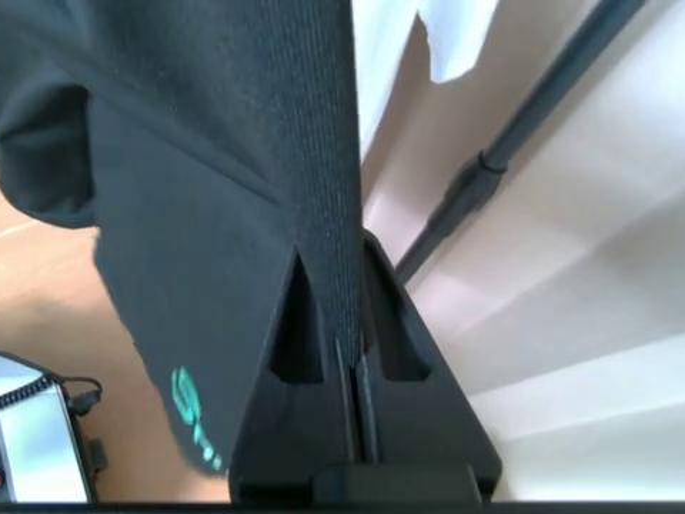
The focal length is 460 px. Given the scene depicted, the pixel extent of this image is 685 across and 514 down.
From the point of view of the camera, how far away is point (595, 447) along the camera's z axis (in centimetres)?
74.3

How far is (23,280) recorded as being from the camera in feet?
3.358

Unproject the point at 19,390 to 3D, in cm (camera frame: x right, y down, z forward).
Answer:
(-51.7, 21.4, 68.8)

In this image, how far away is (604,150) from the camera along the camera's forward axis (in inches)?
20.96

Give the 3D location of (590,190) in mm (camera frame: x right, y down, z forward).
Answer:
(296, -80, 581)

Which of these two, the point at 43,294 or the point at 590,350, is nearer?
the point at 590,350

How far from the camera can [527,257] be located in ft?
2.363

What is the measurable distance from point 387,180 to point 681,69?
0.522 meters

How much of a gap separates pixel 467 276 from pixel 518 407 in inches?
10.47

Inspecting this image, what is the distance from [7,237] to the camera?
1060 mm

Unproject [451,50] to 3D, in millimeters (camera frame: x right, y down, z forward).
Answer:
(127, -243, 553)

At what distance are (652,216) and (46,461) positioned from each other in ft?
2.891

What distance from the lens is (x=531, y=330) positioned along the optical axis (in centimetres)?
76.6

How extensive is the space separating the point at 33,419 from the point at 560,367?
2.713 feet

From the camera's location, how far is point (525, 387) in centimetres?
82.9

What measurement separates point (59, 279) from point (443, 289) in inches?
34.88

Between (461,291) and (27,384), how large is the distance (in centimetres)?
76.3

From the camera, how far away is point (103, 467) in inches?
34.37

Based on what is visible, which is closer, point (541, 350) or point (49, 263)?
point (541, 350)

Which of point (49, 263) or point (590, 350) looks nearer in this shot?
point (590, 350)

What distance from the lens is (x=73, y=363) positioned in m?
0.971
